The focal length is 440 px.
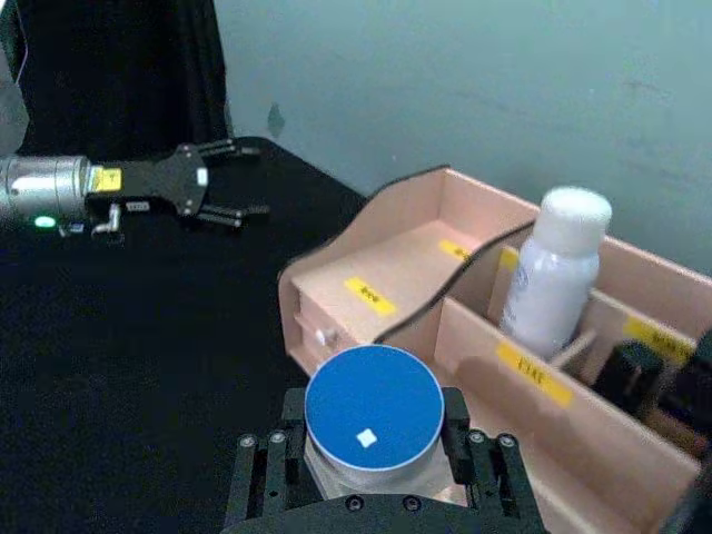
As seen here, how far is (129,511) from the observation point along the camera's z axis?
0.282m

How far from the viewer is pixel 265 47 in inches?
30.26

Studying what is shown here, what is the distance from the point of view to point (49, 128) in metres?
0.796

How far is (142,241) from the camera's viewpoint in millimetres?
555

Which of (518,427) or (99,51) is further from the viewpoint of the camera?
(99,51)

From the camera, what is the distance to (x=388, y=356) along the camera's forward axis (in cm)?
15.7

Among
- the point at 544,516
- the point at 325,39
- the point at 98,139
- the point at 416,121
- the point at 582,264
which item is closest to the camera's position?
the point at 544,516

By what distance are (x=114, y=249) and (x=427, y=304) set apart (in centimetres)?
42.5

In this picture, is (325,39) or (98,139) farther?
(98,139)

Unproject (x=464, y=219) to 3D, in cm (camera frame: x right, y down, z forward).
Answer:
(10.5, -4.5, 41.2)

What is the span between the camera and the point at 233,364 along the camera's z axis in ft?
1.270

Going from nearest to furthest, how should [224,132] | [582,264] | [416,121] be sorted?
[582,264] < [416,121] < [224,132]

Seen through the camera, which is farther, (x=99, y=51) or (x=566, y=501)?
(x=99, y=51)

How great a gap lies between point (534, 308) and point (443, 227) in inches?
7.12

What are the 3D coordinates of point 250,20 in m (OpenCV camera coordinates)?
(-0.182, -0.440, 0.775)

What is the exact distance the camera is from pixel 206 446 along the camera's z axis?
32.1 centimetres

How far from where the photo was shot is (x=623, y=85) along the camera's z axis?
0.344m

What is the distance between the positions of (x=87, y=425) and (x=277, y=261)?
10.07 inches

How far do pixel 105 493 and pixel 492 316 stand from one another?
30.7cm

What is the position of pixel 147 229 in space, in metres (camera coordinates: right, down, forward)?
(-0.275, -0.050, 0.582)

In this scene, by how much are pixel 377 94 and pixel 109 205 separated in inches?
14.31

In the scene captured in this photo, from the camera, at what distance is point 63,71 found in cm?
77.3

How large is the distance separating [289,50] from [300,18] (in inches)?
2.53
